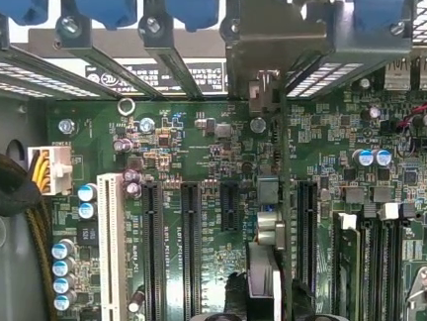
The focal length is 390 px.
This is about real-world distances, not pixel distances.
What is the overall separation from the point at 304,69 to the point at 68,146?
0.444 ft

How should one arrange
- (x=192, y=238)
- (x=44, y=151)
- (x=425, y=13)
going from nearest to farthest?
(x=425, y=13) < (x=44, y=151) < (x=192, y=238)

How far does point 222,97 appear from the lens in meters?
0.20

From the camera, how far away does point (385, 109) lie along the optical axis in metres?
0.20

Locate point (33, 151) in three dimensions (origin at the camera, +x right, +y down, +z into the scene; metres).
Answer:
(-0.084, -0.004, 0.190)

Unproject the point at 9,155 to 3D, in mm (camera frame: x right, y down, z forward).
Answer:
(-96, -2, 192)

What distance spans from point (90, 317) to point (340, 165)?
157 mm

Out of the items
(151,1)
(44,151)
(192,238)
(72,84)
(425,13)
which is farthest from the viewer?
(192,238)

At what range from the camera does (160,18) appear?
97mm

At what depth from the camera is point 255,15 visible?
0.314 ft

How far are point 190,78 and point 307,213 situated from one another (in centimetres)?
9.6

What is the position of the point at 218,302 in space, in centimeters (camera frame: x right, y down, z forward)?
(0.3, 7.7, 21.0)

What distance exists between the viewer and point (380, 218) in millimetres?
194

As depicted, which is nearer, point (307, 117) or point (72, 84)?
point (72, 84)

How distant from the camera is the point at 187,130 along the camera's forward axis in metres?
0.21

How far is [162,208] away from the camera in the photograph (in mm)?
210

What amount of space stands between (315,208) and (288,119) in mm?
49

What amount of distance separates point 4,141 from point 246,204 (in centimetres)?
11.9

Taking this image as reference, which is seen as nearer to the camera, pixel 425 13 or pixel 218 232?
pixel 425 13

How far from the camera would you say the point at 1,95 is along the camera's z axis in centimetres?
18.0

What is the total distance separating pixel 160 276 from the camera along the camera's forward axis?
21.1 centimetres
